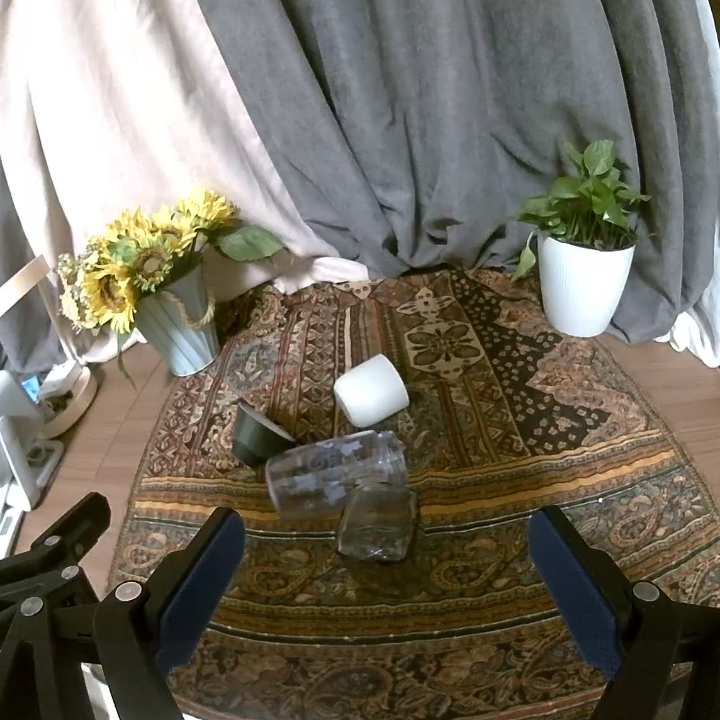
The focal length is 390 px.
### If the white cup seen at (371,398) tows the dark green cup seen at (256,438) behind it, which way is the pair heading in the image, left or right?
Right

### Tracing a straight line with your finger from the dark green cup seen at (256,438) toward the white cup seen at (371,398), do you move right or left?
Right

